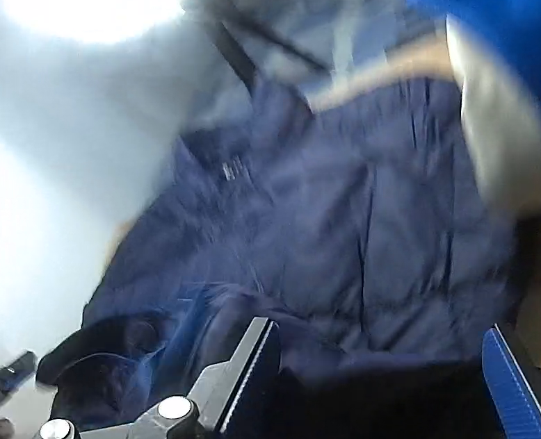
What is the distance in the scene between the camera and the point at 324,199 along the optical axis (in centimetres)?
31.0

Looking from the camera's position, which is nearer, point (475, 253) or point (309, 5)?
point (475, 253)

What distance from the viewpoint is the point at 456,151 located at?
245 mm

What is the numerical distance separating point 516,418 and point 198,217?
0.413 metres

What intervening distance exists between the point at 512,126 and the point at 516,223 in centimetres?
7.3

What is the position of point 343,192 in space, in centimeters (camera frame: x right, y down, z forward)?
(5.1, -1.9, 30.0)

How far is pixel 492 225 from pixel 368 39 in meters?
0.357

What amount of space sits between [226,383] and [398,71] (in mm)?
320

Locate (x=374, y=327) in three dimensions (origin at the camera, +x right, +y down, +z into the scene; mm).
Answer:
(56, 60, 226)

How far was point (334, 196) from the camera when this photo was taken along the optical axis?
306mm

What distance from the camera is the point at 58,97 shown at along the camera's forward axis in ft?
2.581

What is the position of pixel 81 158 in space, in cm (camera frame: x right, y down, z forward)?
(-38.8, -11.6, 80.7)

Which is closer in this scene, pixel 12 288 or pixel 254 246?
pixel 254 246

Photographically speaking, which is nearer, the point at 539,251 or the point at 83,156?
the point at 539,251

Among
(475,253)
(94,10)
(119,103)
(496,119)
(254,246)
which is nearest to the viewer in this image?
(496,119)

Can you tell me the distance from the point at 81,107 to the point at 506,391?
2.990ft

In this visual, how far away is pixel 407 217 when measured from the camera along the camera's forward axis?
0.250 metres

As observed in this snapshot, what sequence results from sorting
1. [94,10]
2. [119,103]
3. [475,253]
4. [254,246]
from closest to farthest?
[475,253], [254,246], [94,10], [119,103]

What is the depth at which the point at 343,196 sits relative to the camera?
298mm

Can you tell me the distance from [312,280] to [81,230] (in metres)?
0.640

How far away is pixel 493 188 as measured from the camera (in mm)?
163

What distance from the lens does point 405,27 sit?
0.435 m

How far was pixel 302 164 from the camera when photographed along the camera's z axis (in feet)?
1.162
